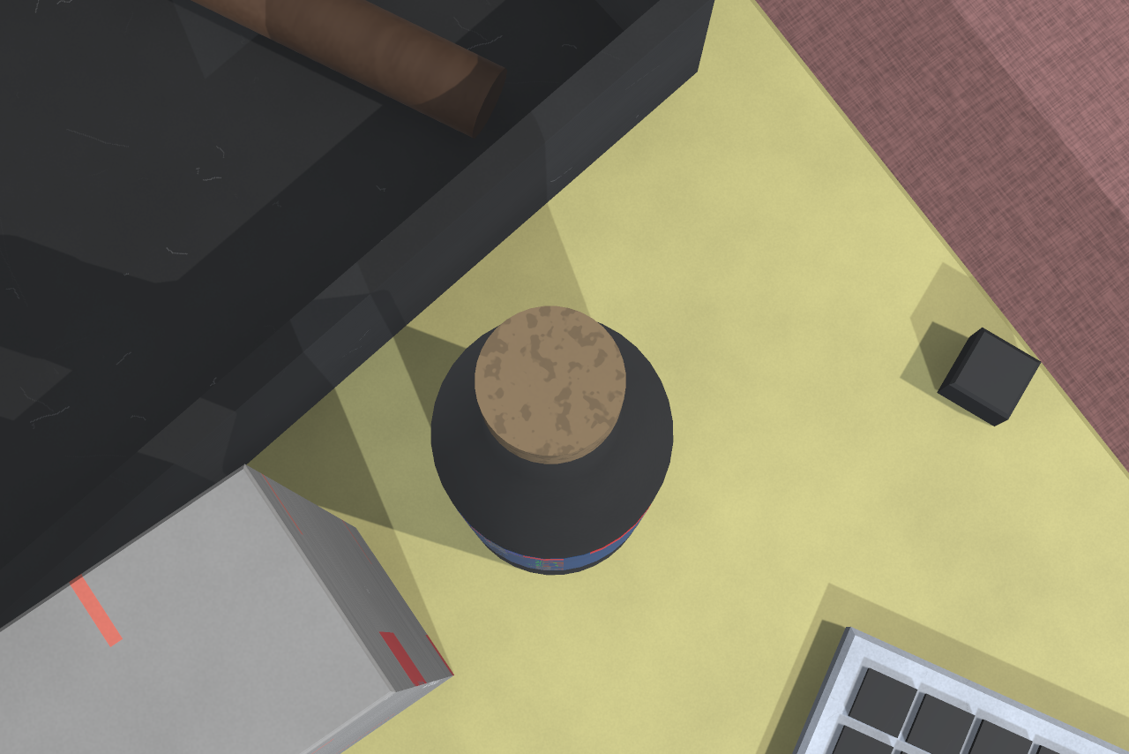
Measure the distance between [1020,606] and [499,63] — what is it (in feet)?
0.796

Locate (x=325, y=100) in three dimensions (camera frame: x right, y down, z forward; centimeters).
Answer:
(-7.8, -9.0, 61.5)

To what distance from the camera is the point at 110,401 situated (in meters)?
0.601

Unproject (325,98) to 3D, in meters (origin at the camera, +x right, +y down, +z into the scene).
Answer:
(-0.078, -0.091, 0.615)

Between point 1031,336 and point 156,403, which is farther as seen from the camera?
point 1031,336

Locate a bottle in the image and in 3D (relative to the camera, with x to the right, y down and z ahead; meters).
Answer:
(552, 439), at (-0.002, 0.012, 0.370)

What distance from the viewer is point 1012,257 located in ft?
5.053

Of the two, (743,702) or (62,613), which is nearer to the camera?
(62,613)

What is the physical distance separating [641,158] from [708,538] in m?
0.126

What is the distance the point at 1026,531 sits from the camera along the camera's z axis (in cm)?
59.9

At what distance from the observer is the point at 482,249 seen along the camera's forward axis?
0.598m

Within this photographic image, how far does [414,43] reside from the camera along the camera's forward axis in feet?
1.942

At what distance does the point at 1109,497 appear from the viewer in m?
0.600

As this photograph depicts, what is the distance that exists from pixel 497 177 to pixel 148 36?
0.500 ft

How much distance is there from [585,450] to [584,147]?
0.738ft

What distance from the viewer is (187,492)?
0.569 meters

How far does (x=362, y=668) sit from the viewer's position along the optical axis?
1.245ft

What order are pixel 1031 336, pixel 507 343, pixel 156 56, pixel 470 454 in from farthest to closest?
pixel 1031 336, pixel 156 56, pixel 470 454, pixel 507 343
